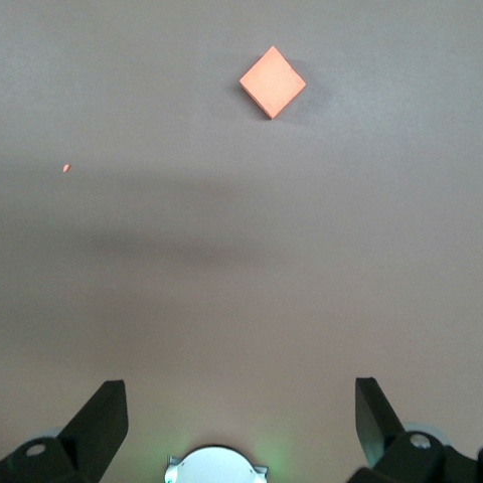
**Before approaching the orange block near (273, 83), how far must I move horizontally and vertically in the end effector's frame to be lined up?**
right by 0.022 meters, up by 0.226 meters

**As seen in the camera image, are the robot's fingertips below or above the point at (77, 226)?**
below

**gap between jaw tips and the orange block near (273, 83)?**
0.431 meters

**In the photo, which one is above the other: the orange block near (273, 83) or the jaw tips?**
the orange block near (273, 83)

